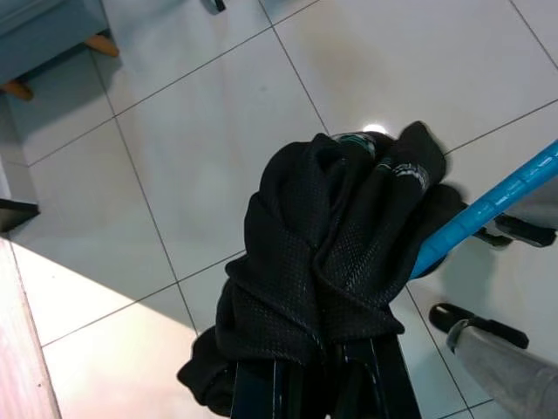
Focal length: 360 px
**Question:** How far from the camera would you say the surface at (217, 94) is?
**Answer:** 1011 mm

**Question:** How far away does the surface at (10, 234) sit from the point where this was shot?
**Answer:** 1072 mm

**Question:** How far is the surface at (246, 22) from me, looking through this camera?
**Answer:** 1021 mm

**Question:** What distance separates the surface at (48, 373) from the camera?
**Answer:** 1000 mm

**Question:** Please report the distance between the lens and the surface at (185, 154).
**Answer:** 1007 mm

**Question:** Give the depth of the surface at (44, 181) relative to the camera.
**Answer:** 1070 mm

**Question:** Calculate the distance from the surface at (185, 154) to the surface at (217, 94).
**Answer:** 192 mm

